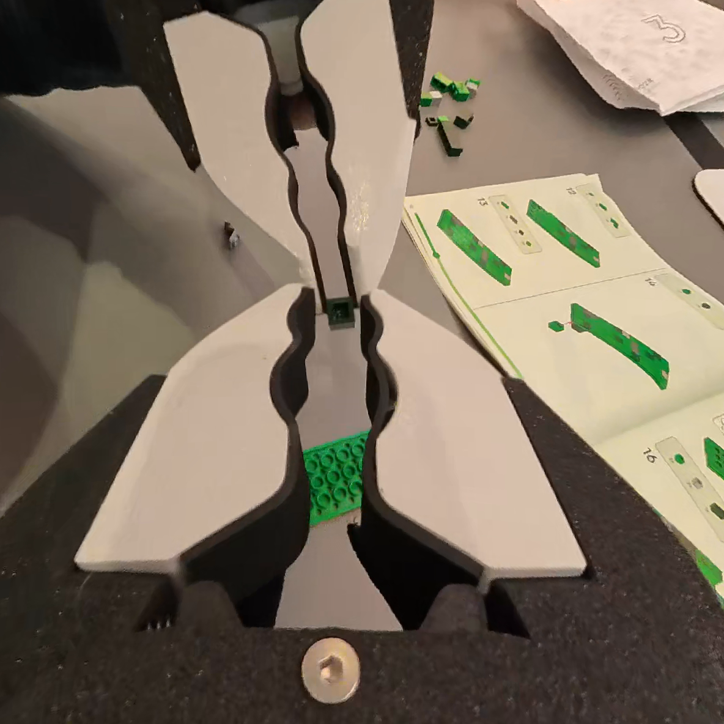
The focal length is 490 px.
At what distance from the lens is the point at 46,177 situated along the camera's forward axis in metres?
0.28

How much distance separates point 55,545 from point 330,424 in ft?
0.61

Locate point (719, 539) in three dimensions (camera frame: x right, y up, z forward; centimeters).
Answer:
(18.2, -8.9, 27.0)

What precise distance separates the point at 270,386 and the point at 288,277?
2.40 inches

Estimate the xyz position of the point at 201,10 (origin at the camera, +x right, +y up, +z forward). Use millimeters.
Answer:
(-46, 99, 130)

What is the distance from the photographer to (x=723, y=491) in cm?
28.5

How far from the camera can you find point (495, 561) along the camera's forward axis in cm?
6.6

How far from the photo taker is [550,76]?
467 millimetres

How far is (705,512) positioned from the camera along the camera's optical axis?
275 millimetres

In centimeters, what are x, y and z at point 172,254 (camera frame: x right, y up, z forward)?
(-11.0, 6.2, 27.3)

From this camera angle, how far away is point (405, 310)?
11.5 cm

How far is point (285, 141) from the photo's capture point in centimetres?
17.6

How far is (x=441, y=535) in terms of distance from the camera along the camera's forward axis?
0.07 metres

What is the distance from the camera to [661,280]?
349 millimetres
